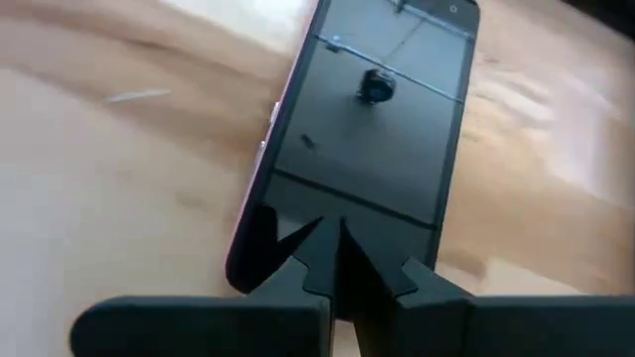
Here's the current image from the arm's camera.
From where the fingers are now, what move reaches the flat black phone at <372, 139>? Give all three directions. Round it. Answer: Right by 0.01 metres, up by 0.02 metres and forward by 0.03 metres
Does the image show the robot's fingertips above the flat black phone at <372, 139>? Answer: No
